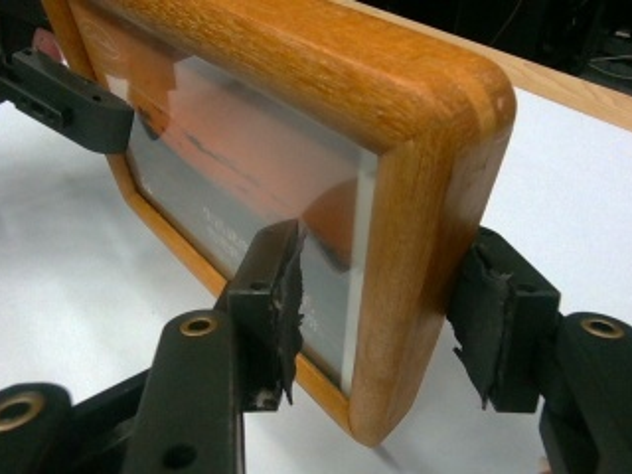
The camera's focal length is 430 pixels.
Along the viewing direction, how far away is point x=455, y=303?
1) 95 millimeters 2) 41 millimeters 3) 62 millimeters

1

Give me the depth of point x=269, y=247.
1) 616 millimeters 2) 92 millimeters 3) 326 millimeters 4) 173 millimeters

2

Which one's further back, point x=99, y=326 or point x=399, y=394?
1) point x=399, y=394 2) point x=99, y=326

2

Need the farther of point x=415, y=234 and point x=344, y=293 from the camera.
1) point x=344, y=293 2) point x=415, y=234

1

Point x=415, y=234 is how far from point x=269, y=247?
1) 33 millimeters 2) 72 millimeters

1

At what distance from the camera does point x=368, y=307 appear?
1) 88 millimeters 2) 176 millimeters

1

